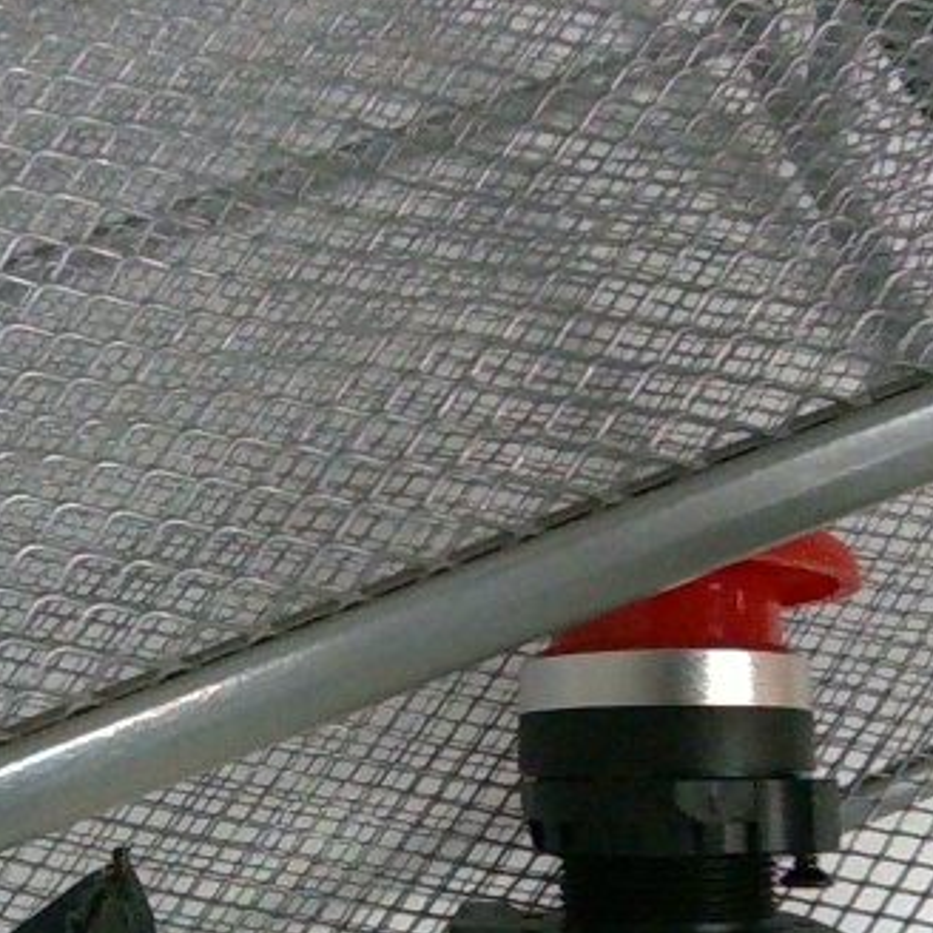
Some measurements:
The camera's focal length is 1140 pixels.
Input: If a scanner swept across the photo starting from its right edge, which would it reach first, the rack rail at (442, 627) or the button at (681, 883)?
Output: The button.
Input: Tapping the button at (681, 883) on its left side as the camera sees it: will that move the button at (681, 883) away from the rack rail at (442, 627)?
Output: Yes.
